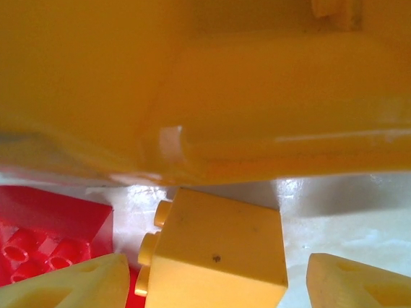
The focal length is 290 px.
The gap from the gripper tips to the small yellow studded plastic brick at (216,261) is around 1.6 centimetres.
